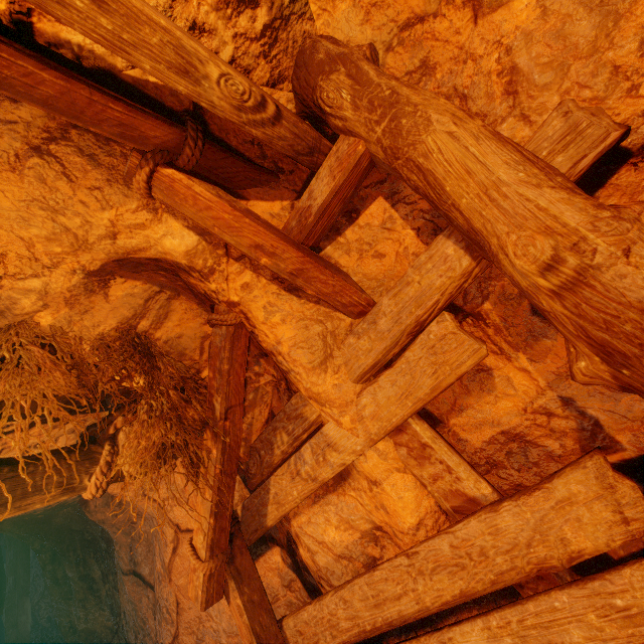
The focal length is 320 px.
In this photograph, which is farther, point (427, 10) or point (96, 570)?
point (96, 570)

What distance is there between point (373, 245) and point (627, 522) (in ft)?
4.99

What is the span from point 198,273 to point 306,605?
6.69 feet

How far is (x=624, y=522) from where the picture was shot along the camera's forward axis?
1.04 metres

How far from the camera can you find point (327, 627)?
1.78m

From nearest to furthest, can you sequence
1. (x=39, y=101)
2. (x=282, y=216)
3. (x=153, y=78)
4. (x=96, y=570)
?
(x=39, y=101)
(x=153, y=78)
(x=282, y=216)
(x=96, y=570)

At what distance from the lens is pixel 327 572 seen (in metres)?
2.03

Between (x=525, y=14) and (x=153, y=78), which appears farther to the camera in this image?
(x=153, y=78)

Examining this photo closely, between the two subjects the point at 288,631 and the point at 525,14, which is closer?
the point at 525,14

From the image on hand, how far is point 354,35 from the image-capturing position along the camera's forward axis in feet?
5.54

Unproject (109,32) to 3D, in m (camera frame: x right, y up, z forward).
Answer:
(-0.65, 0.89, 0.99)

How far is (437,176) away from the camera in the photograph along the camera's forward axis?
1.22m

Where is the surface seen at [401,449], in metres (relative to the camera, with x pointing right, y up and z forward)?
(0.40, -0.64, 1.63)

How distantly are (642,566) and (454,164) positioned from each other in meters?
1.45

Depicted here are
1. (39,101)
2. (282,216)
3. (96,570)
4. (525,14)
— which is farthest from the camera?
(96,570)

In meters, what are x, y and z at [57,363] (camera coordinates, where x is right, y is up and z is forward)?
(-1.48, -0.23, 1.80)

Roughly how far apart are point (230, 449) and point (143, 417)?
552 mm

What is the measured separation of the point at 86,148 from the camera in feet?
4.59

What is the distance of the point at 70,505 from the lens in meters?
4.10

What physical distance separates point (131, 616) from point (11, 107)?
18.9 ft

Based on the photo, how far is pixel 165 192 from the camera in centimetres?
150

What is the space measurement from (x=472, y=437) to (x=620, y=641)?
0.76 m

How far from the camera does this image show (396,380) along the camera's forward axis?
1.57 m
